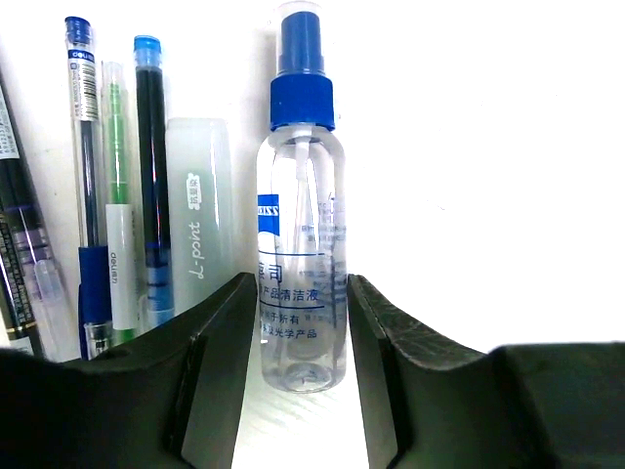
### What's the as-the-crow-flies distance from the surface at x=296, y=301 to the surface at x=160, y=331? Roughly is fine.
5 cm

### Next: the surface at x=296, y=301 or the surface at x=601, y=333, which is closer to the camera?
The surface at x=296, y=301

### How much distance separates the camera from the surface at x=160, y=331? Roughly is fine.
9 cm

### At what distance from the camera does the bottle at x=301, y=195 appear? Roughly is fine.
13 cm

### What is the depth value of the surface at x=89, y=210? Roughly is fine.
14 cm

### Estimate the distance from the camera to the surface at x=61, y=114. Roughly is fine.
15 cm

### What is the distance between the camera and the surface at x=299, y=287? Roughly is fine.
13 cm

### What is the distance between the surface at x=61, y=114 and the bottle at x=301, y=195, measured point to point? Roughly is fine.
10 cm

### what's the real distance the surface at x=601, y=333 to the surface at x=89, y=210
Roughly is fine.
22 cm

